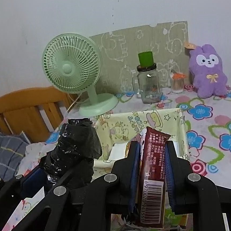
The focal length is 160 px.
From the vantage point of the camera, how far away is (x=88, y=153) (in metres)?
0.137

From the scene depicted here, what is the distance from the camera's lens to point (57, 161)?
0.133 meters

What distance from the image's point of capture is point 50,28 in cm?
67.7

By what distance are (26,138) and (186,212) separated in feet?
3.796

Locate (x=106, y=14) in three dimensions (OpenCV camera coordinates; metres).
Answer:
(-0.057, -0.418, 0.602)

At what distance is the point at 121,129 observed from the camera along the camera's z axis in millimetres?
414

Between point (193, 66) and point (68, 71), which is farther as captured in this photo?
point (193, 66)

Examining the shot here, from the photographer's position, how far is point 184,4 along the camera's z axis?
50.5 centimetres

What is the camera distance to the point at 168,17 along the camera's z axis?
0.553 metres

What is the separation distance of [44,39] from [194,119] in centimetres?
76.6

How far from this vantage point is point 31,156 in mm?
668

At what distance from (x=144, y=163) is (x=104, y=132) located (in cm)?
30.7

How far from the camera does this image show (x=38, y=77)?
0.829 m

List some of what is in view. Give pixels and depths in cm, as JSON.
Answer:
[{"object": "dark red snack packet", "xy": [153, 177], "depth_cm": 9.8}]

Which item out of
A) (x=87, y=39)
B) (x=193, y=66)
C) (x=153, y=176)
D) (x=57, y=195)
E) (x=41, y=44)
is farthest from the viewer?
(x=41, y=44)

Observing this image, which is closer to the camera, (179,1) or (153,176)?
(153,176)

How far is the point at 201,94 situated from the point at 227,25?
339 millimetres

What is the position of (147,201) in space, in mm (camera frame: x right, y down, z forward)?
(17, 53, 90)
